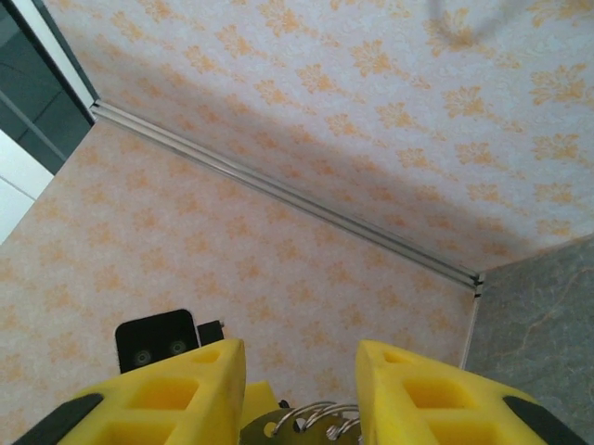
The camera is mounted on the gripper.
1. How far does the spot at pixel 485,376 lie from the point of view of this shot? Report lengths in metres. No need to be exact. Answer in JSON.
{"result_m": 0.62}
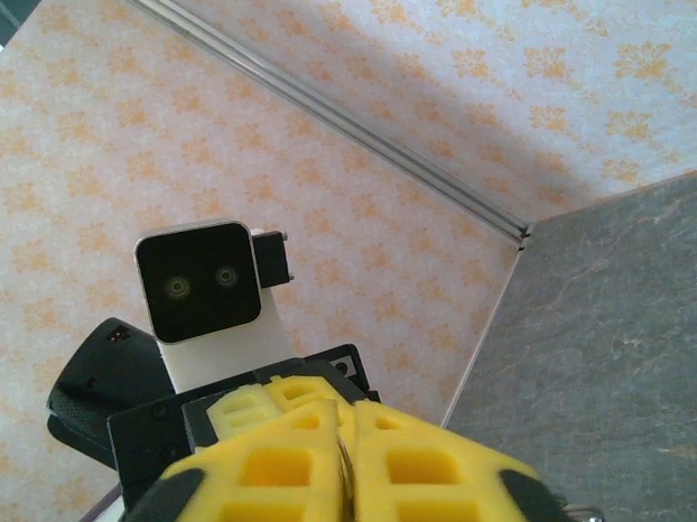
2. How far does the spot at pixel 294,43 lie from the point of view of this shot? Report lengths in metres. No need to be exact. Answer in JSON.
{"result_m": 0.69}
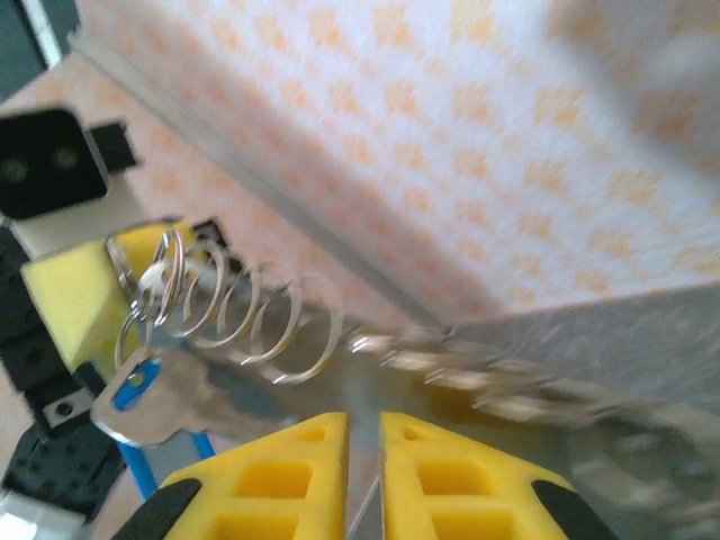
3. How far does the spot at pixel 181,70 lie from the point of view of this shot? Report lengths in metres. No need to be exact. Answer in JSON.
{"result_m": 0.75}
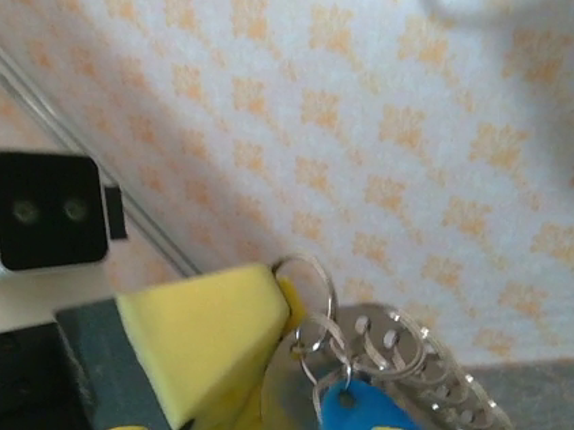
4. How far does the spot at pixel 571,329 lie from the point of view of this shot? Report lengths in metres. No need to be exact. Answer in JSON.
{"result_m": 0.61}
